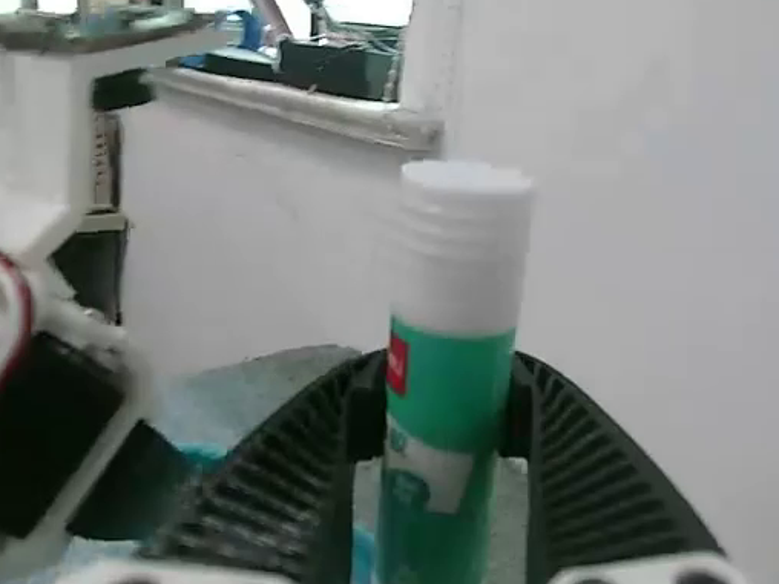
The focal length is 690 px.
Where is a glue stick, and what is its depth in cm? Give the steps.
Pixel: (457, 255)
Edges: (387, 375), (507, 386)
Size in pixels = √((507 − 387)² + (386 − 375)²) = 121 px
Real size ≈ 2.0 cm
Depth = focal length × real size ÷ size in pixels = 690 × 2.0 ÷ 121 = 11.4 cm
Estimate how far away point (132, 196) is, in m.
1.08
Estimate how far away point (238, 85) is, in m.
0.82
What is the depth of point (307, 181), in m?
0.76
